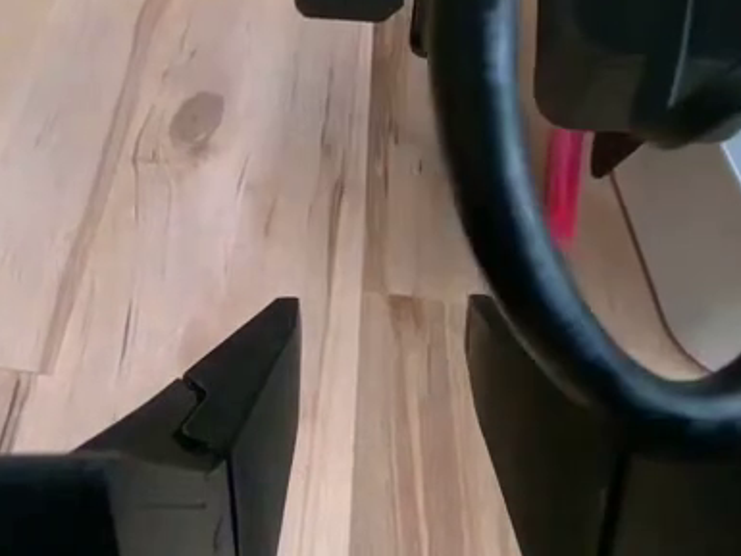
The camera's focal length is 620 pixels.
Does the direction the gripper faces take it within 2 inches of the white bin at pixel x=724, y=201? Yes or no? no
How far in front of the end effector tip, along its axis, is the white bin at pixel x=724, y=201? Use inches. about 3.6 inches
